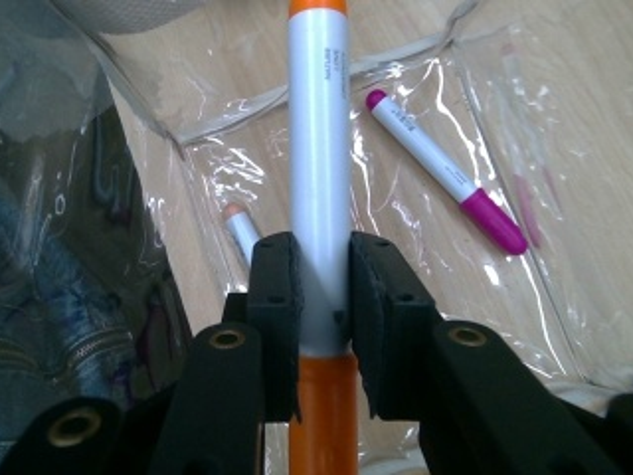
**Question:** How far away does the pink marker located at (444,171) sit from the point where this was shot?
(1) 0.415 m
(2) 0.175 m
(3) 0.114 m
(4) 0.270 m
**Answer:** 4

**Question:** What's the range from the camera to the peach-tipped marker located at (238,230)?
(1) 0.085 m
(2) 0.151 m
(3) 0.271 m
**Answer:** 3

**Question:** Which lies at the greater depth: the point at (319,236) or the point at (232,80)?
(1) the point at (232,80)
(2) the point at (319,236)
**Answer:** 1

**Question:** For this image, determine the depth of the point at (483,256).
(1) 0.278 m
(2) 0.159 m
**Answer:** 1

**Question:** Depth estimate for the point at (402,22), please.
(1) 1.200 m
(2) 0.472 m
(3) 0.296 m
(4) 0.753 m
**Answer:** 3

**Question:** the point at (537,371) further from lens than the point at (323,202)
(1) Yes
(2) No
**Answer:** 1

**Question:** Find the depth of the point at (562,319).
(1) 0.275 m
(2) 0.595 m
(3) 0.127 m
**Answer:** 1

